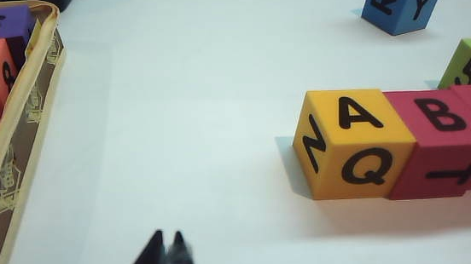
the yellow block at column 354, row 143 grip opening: 78 millimeters.
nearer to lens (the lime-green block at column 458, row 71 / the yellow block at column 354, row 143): The yellow block.
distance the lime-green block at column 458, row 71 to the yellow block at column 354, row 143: 170 millimeters.
